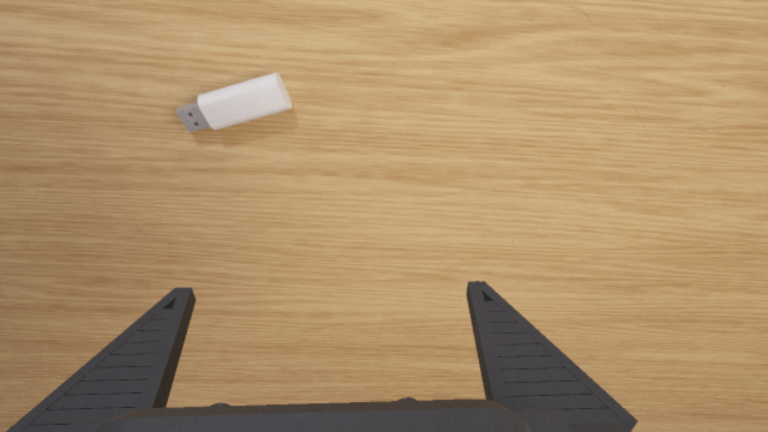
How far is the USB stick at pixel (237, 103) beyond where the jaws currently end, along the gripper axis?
About 114 millimetres.
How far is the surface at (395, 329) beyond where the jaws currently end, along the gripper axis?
About 123 millimetres.
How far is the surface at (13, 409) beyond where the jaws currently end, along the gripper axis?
About 126 millimetres.
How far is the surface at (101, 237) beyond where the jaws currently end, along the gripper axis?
About 124 millimetres.
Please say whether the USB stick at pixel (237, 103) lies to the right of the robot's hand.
Nope.
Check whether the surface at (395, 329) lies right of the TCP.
Yep.
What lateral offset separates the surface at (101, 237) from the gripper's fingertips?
141 millimetres left.
